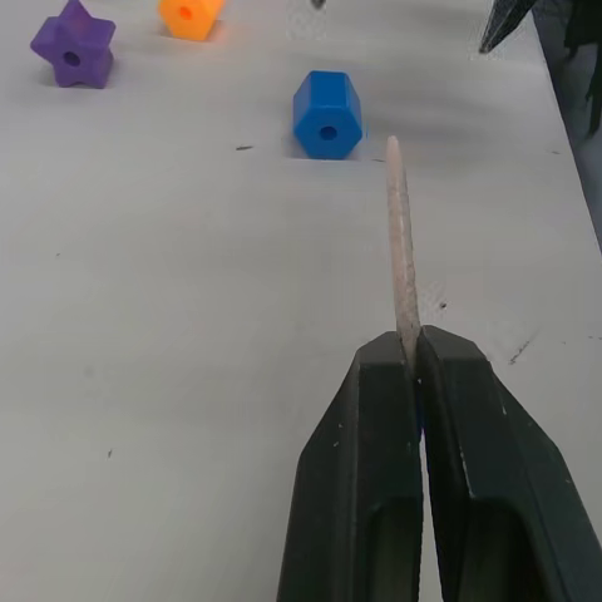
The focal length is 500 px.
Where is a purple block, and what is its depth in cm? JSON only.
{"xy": [72, 40], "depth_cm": 22.8}
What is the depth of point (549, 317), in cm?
18.9
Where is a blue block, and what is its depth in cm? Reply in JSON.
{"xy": [329, 132], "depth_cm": 22.6}
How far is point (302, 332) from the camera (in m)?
0.172
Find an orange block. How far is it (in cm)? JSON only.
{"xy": [188, 19], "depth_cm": 27.6}
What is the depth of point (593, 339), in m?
0.185
